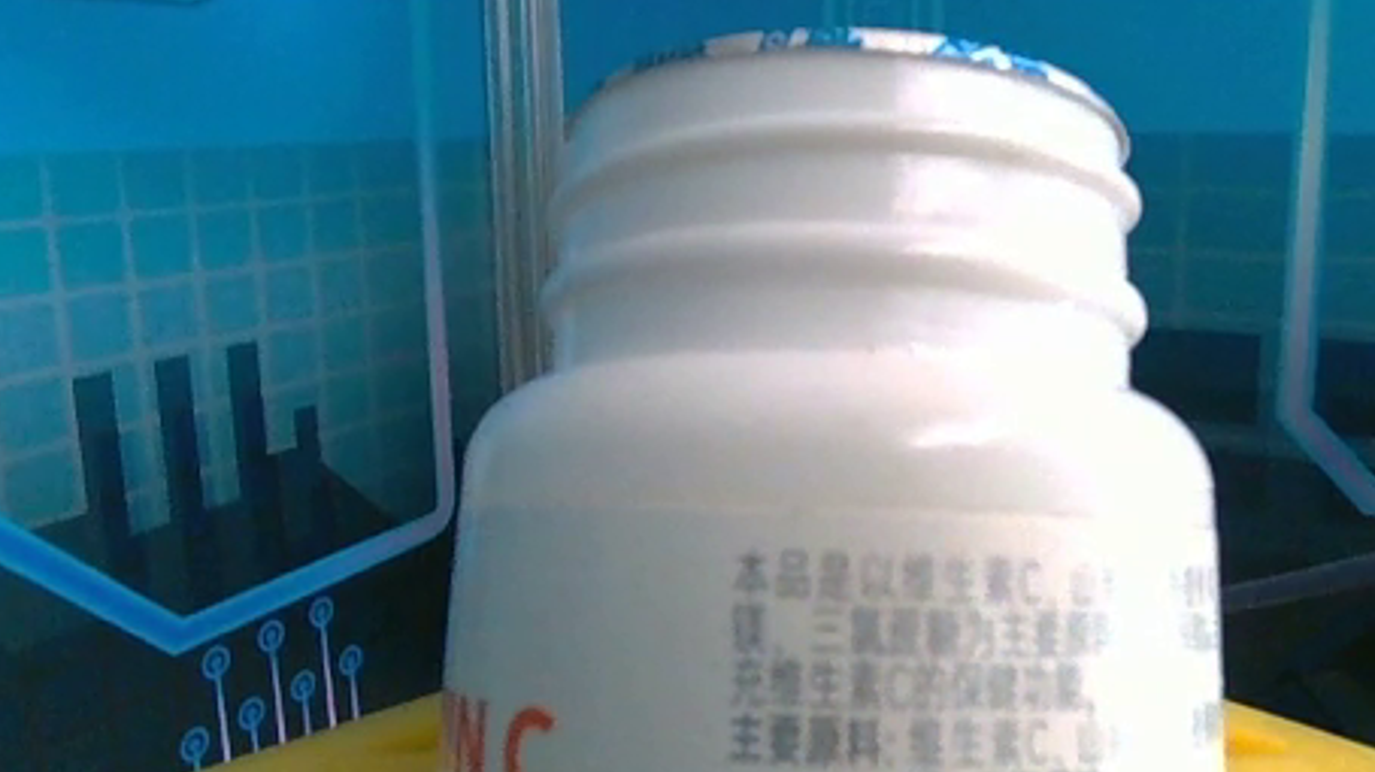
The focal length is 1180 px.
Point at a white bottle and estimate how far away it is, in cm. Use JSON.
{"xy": [846, 591], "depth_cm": 5.6}
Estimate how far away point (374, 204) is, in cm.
72.4
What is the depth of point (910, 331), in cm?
6.2
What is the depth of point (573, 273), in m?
0.068
